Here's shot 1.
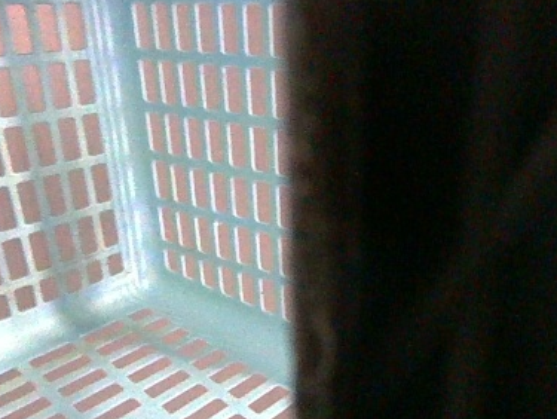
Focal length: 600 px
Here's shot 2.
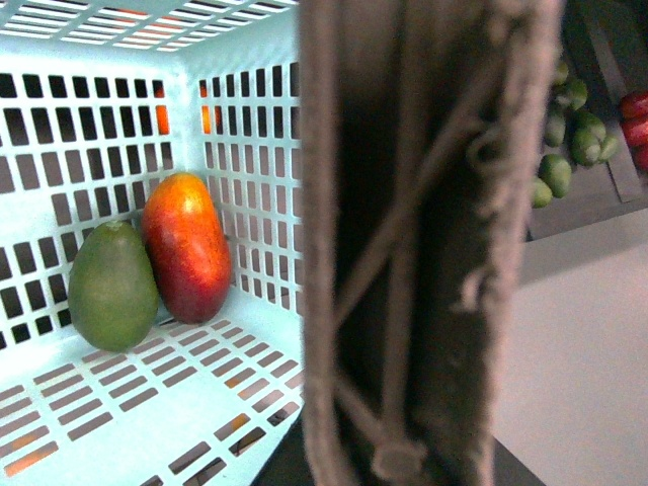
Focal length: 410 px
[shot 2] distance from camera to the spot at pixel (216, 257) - 29 centimeters.
